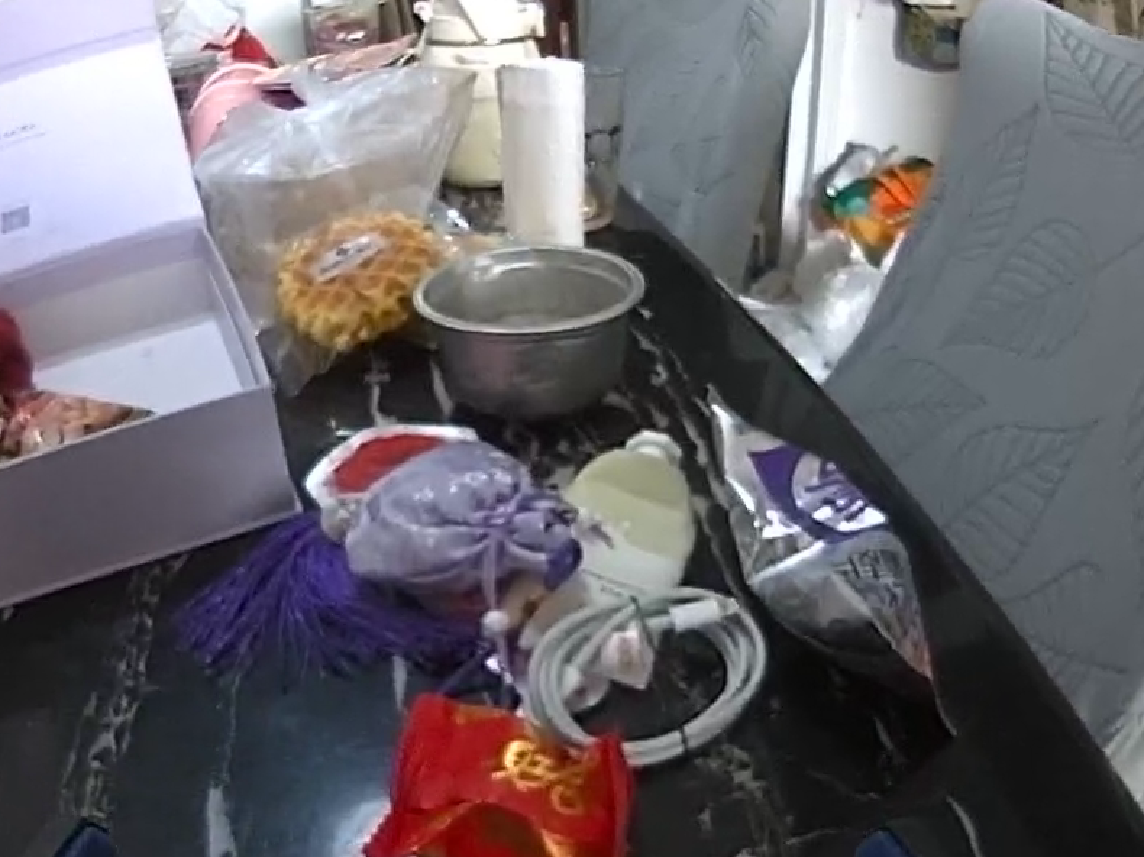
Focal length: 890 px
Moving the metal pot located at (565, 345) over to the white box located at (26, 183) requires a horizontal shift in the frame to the left.
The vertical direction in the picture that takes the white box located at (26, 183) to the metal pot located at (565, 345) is down.
